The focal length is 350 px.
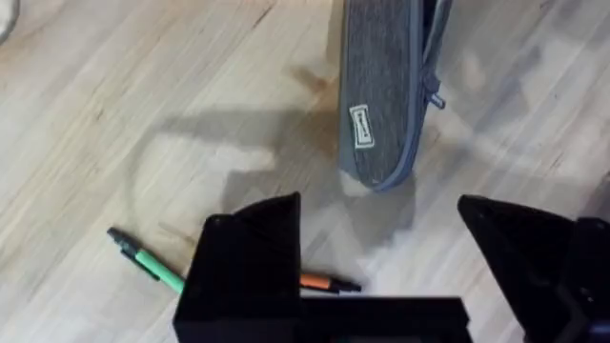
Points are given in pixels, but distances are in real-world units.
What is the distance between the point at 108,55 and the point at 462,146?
355 mm

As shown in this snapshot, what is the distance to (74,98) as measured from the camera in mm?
309

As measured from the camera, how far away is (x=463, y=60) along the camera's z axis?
36.0 centimetres

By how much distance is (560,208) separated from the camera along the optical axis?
1.253 feet

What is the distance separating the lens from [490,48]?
0.364 meters

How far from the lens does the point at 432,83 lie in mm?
279

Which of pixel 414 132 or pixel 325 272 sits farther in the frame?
pixel 325 272

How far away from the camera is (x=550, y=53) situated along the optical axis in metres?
0.374

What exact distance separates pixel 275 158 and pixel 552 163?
30.2 centimetres

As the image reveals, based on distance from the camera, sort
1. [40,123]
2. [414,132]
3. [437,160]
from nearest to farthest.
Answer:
[414,132], [40,123], [437,160]

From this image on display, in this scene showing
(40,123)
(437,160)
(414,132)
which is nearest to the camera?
(414,132)

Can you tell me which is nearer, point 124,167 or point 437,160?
point 124,167

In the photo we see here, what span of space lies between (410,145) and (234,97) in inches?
6.57

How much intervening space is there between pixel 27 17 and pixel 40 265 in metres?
0.218

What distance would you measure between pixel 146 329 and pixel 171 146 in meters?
0.172

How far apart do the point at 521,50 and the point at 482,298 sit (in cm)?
26.8

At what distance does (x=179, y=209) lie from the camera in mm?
325

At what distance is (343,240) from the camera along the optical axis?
0.348 m

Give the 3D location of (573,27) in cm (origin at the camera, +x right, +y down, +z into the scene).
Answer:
(29.4, -16.1, 37.7)

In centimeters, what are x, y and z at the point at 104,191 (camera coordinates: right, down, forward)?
(-18.0, 1.5, 31.5)

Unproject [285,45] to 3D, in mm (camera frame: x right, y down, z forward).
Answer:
(-16, -125, 334)

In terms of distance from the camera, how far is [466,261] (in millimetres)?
368
